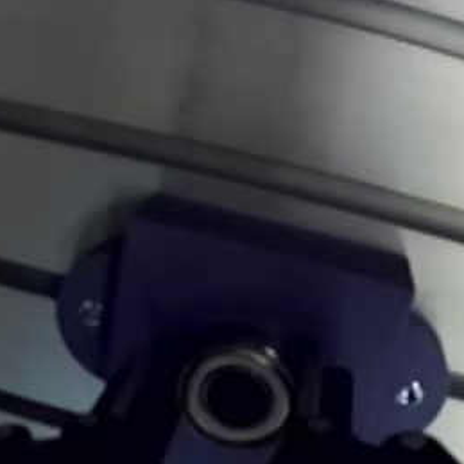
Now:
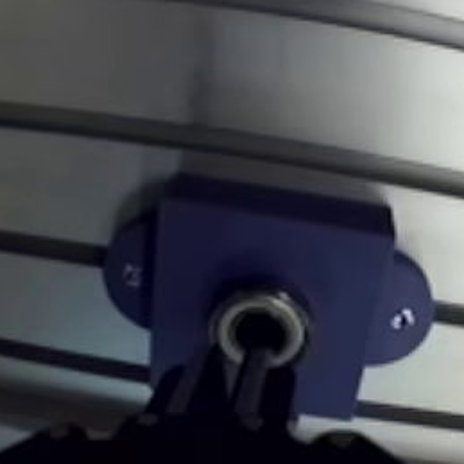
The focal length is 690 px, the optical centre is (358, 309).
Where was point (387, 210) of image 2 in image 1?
[404, 260]
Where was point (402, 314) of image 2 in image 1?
[410, 387]
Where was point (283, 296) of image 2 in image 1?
[270, 353]
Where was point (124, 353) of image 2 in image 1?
[73, 403]
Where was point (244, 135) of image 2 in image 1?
[238, 155]
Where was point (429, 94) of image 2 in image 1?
[462, 122]
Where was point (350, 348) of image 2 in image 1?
hidden
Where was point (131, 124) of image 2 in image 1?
[106, 131]
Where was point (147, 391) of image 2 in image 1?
hidden
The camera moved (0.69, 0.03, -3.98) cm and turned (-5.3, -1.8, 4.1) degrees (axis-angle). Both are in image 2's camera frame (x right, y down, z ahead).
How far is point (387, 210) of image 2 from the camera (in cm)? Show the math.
In image 1: (404, 260)
Lens distortion: small
With the camera's turn undone = (404, 260) rotated by (5.3, 1.8, -4.1) degrees = (420, 191)
Disparity in x = 420 - 387 = 33 px
Pixels from centre = 420 - 358 = 62 px
Depth = (focal length * move right - pixels from centre * move ahead) / disparity = (690 * 0.69 - 62 * (-3.98)) / 33 = (476.1 - (-246.76)) / 33 = 722.86 / 33 = 21.9 cm
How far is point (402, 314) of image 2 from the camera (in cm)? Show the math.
In image 1: (410, 387)
Lens distortion: small
With the camera's turn undone = (410, 387) rotated by (5.3, 1.8, -4.1) degrees = (435, 318)
Disparity in x = 435 - 402 = 33 px
Pixels from centre = 435 - 358 = 77 px
Depth = (focal length * move right - pixels from centre * move ahead) / disparity = (690 * 0.69 - 77 * (-3.98)) / 33 = (476.1 - (-306.46)) / 33 = 782.56 / 33 = 23.7 cm
